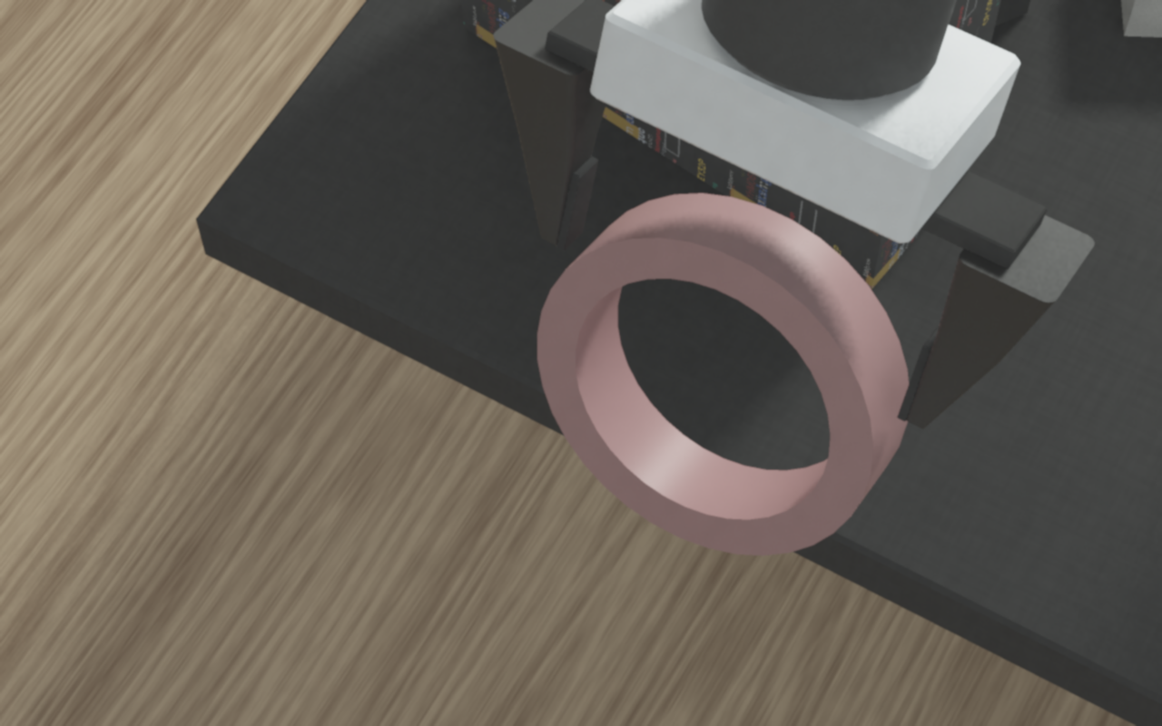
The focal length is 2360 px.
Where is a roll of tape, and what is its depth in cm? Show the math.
Location: (789, 299)
Edges: (593, 242), (857, 506)
Size in the image = sqrt((857 - 593)^2 + (506 - 242)^2) = 373 px
Actual size ≈ 9.8 cm
Distance = focal length * actual size / size in the image = 2360 * 9.8 / 373 = 62.0 cm
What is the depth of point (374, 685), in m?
1.59
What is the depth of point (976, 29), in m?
0.82
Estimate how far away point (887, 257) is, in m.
0.89
